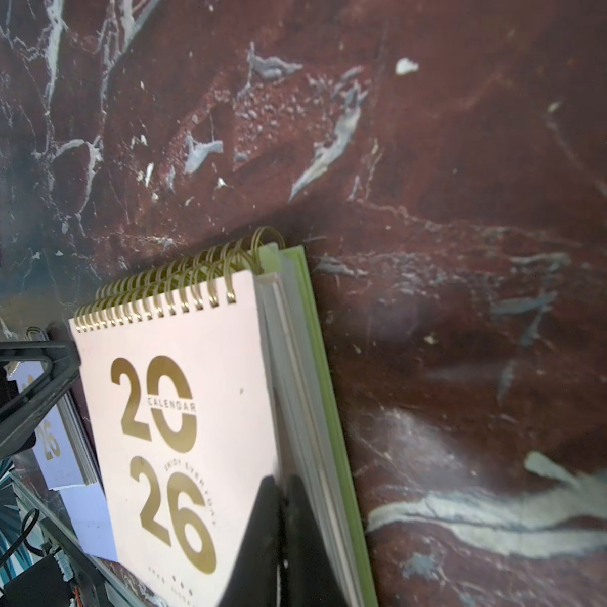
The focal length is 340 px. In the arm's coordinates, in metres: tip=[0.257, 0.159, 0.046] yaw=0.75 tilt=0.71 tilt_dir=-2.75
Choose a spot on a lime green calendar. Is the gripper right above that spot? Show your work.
Lime green calendar: at (328, 420)
Going straight down, the gripper lands at: (315, 459)
Error right in the image ≈ -0.003 m
Error up in the image ≈ 0.007 m
Image right, in the arm's axes = (cos(yaw), sin(yaw)) = (cos(0.75), sin(0.75)) = (0.732, 0.682)
Image up, in the arm's axes = (-sin(yaw), cos(yaw)) = (-0.682, 0.732)
Move = error right × image right + error up × image up = -0.003 × (0.732, 0.682) + 0.007 × (-0.682, 0.732) = (-0.007, 0.003) m
Target = tip + move = (0.257, 0.159) + (-0.007, 0.003) = (0.250, 0.162) m
Distance to move = √((-0.007)² + 0.003²) = 0.008 m
Lined up (within 0.02 m)? 0.008 < 0.02, so yes
